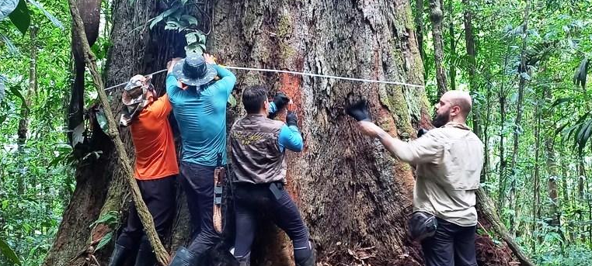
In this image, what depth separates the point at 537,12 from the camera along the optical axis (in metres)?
8.65

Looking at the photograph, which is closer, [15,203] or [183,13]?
[183,13]

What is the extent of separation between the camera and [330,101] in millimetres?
4940

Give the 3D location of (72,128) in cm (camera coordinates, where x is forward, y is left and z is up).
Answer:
(564, 241, 5)

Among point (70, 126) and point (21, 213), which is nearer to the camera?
point (70, 126)

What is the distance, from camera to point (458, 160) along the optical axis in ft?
13.5

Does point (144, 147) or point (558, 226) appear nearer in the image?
point (144, 147)

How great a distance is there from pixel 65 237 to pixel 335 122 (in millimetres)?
3117

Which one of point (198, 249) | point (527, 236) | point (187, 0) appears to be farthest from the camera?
point (527, 236)

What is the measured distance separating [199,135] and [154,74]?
1218 millimetres

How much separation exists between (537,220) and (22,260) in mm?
8140

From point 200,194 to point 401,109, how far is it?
2.12m

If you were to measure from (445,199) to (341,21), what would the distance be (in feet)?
6.57

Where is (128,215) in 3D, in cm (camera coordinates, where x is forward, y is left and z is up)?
(476, 153, -75)

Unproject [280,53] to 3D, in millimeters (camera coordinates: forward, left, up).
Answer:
(4732, 137, 717)

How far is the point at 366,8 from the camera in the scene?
5.16 m

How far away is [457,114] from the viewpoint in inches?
165

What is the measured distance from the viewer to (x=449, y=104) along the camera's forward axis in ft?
13.9

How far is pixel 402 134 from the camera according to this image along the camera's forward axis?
502cm

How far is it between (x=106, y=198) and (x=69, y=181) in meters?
2.11

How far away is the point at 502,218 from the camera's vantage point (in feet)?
26.8

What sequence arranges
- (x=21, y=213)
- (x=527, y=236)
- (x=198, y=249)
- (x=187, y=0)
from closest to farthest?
(x=198, y=249) < (x=187, y=0) < (x=21, y=213) < (x=527, y=236)

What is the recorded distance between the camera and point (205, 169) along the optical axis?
4301 mm
